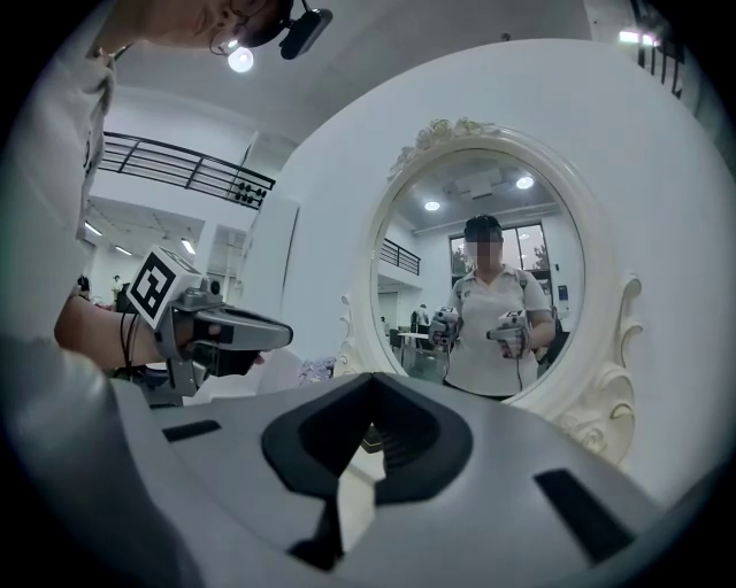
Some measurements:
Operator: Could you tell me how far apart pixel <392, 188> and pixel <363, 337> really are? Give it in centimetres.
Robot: about 39.4cm
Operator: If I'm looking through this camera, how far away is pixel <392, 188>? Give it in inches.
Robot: about 16.8in
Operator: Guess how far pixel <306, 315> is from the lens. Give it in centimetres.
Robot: about 75.9cm
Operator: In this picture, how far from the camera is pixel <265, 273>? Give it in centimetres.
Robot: about 100.8cm
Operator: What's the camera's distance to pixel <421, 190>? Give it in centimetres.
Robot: about 41.6cm
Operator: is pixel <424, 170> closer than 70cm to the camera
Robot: yes
